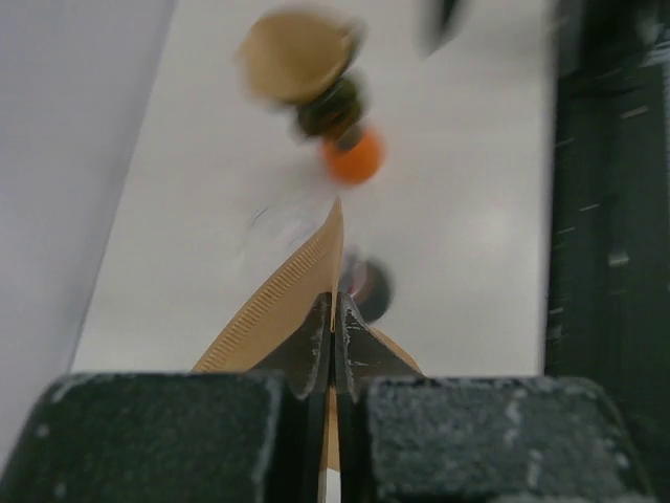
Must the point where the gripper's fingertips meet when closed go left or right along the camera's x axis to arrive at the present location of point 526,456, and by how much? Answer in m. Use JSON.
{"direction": "right", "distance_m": 0.016}

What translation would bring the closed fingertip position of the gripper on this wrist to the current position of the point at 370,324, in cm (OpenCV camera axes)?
(4.3, 7.2, 38.0)

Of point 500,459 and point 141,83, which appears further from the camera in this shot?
point 141,83

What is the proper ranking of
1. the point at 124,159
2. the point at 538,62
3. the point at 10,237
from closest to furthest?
the point at 538,62
the point at 10,237
the point at 124,159

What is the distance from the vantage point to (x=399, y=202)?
1.840 feet

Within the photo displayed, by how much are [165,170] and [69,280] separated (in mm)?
245

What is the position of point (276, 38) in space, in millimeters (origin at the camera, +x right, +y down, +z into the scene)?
(-64, -224, 421)

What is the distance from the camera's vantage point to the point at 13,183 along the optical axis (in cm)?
59.3

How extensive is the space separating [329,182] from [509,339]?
322mm

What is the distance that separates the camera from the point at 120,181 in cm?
75.4

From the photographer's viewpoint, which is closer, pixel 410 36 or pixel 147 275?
pixel 410 36

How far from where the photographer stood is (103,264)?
715mm

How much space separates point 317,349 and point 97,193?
764 millimetres

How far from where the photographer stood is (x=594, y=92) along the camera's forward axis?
51.1 cm

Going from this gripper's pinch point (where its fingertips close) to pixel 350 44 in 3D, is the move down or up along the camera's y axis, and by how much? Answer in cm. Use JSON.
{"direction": "up", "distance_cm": 21.4}

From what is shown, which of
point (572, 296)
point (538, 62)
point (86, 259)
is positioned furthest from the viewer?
point (86, 259)

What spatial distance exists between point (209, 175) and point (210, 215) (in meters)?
0.074

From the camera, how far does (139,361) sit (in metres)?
0.634

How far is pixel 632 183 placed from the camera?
0.469 metres

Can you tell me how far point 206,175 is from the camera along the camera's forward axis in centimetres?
68.9

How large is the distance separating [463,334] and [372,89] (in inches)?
15.23

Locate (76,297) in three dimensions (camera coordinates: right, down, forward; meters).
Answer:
(-0.448, 0.073, 0.693)

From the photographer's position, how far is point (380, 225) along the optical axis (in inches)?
22.07

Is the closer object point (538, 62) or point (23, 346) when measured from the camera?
point (538, 62)

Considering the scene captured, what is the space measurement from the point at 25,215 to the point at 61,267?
0.325 feet

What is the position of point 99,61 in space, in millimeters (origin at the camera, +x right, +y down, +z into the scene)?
(-416, -336, 705)

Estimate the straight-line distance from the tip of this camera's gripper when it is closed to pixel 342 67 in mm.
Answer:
310
